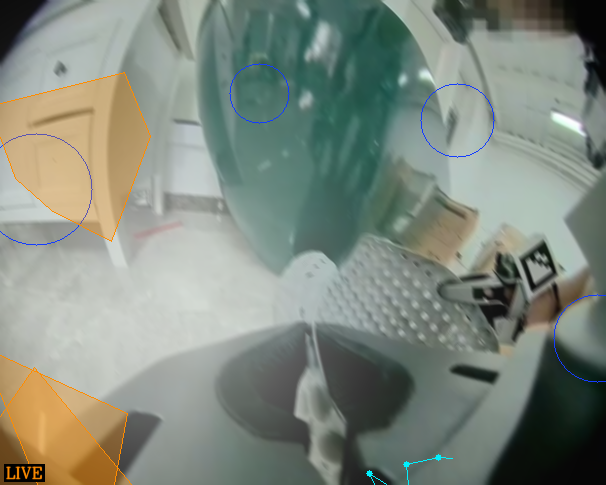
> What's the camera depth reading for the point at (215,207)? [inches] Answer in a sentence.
From where the picture was taken, the point at (215,207) is about 30.5 inches away.
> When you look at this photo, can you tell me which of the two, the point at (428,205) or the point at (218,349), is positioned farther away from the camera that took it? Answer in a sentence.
Ranking the point at (428,205) and the point at (218,349) by depth, the farther comes out as the point at (428,205).
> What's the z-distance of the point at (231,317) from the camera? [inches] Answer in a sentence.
The camera is separated from the point at (231,317) by 13.2 inches.
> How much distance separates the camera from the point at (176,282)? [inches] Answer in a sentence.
The point at (176,282) has a depth from the camera of 14.4 inches.
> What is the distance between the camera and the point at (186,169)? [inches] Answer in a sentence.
The point at (186,169) is at a depth of 24.6 inches.
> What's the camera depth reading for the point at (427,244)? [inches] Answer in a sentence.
The distance between the camera and the point at (427,244) comes out to 34.8 inches.
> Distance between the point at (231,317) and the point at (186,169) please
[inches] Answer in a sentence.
The actual distance between the point at (231,317) and the point at (186,169) is close to 28.7 inches.
